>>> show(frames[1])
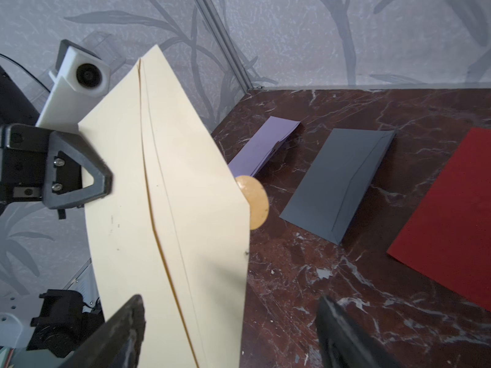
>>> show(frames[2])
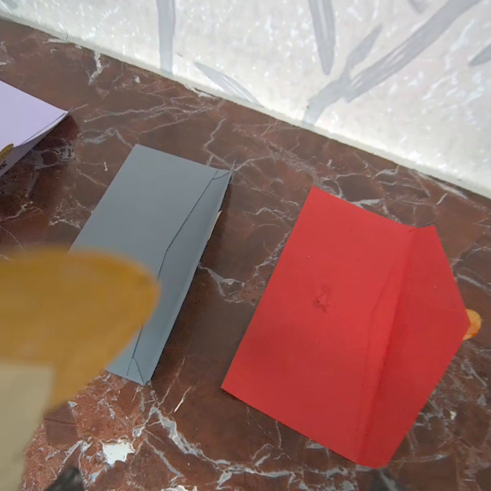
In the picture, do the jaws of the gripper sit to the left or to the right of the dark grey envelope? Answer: right
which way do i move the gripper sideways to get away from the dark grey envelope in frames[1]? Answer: left
